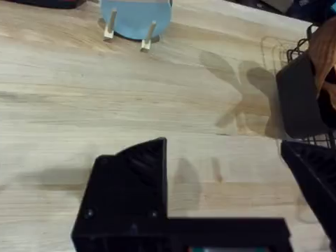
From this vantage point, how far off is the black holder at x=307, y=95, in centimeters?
Approximately 44.9 cm.
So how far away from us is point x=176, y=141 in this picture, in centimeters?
Approximately 45.9 cm.
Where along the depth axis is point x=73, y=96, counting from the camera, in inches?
Approximately 16.5 in.
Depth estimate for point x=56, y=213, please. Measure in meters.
Approximately 0.368 m.
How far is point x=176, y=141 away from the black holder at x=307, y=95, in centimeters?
Approximately 24.4 cm.
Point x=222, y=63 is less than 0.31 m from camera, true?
No.
